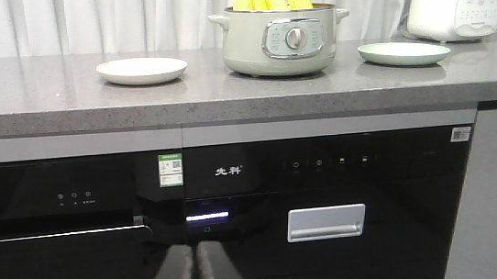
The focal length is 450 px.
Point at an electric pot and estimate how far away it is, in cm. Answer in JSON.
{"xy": [273, 43], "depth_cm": 89.8}
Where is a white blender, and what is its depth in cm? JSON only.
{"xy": [453, 8], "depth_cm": 126.3}
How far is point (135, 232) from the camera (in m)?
0.874
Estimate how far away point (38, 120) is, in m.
0.783
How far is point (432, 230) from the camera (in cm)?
100.3
